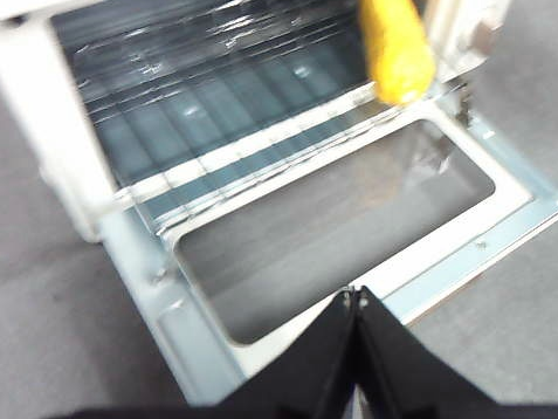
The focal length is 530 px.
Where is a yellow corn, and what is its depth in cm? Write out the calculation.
Pixel: (399, 54)
Edges: (365, 43), (421, 25)
Apparent size = sqrt((421 - 365)**2 + (43 - 25)**2) = 59 px
Actual size ~ 4.4 cm
Distance from the camera = focal length * actual size / apparent size = 530 * 4.4 / 59 = 39.5 cm
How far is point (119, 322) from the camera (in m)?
0.341
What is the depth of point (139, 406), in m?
0.315
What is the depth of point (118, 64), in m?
0.439
